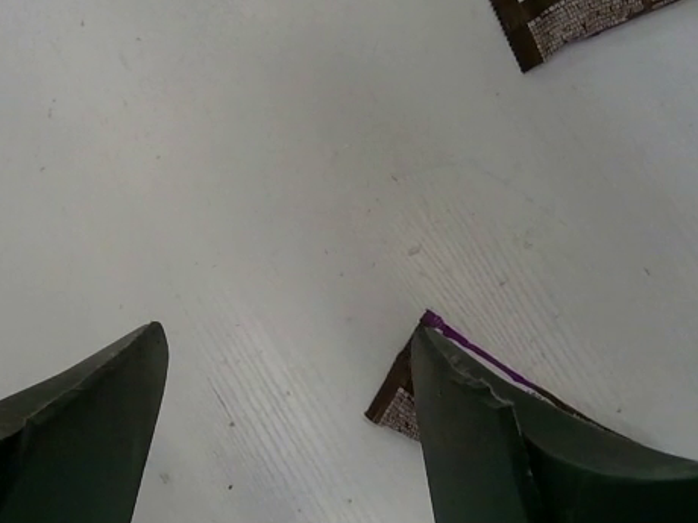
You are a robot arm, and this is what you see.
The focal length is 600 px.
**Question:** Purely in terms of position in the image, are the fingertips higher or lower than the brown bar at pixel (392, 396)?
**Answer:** higher

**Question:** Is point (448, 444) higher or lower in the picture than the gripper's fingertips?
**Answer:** lower

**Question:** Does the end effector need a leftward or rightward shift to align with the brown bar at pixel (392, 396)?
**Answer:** right

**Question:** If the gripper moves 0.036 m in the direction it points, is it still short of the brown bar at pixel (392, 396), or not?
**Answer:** yes

